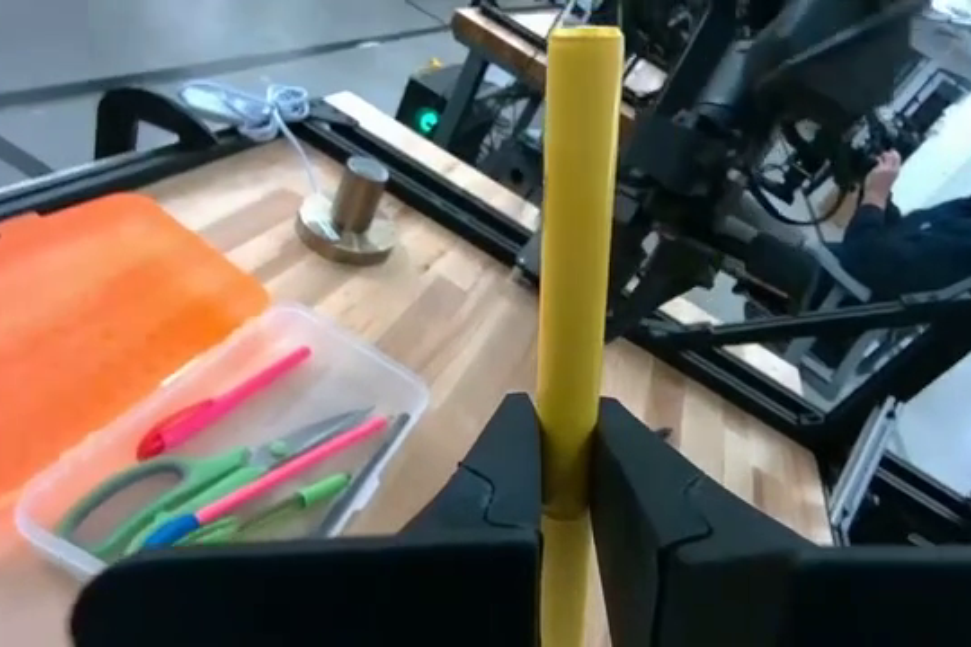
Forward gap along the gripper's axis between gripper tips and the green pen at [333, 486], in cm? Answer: Estimated 21.1 centimeters.
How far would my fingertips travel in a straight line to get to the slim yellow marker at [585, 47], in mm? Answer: About 66 millimeters.
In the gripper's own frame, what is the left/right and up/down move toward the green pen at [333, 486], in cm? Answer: Move 13.0 centimeters to the left and 16.1 centimeters down.
